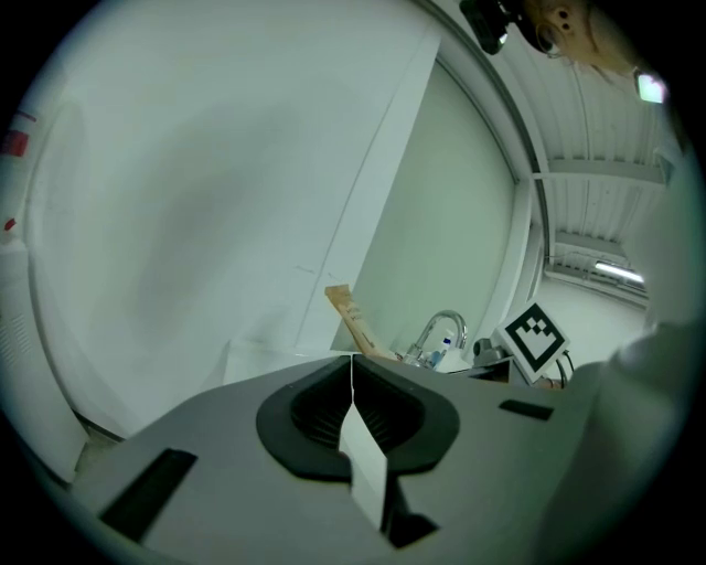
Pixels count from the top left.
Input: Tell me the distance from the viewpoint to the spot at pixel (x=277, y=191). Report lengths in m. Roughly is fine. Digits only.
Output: 0.28
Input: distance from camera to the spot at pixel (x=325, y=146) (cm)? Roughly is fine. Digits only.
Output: 29
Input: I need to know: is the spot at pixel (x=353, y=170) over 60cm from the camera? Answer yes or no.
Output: no
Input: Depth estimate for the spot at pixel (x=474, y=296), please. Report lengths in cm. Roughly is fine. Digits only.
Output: 100
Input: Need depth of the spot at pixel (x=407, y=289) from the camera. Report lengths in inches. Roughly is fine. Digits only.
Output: 26
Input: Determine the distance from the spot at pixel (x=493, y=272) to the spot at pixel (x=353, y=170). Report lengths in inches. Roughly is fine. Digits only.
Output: 54
